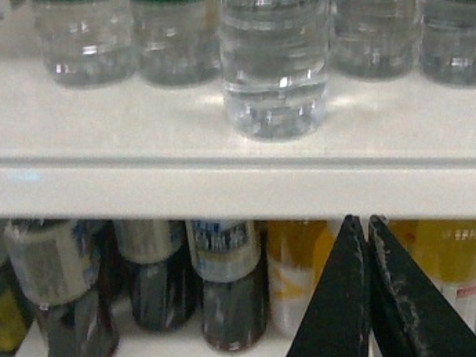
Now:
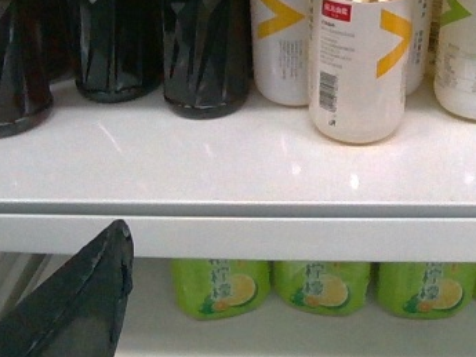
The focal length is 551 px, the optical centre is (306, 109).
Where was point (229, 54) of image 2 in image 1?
[252, 313]
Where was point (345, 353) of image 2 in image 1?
out of view
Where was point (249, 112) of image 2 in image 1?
[266, 347]
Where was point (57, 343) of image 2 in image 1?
on the gripper
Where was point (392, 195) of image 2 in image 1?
out of view
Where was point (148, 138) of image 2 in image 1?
out of view
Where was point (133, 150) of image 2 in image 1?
out of view
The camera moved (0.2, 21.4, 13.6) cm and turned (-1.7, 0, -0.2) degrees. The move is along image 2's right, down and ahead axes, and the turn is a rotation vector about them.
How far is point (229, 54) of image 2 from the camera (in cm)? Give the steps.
In image 1: (252, 313)
Lens distortion: small
With the camera's turn undone = (252, 313) rotated by (1.7, 0, 0.2) degrees = (252, 294)
Disparity in y = 294 − 54 = 240 px
Pixels from centre = 294 − 109 = 185 px
Depth = (focal length × move down − pixels from centre × move ahead) / disparity = (551 × 21.4 − 185 × 13.6) / 240 = (11791.4 − 2516) / 240 = 9275.4 / 240 = 38.6 cm
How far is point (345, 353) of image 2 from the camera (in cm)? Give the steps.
In image 1: out of view, so can't triangulate
Depth ≈ 51.6 cm
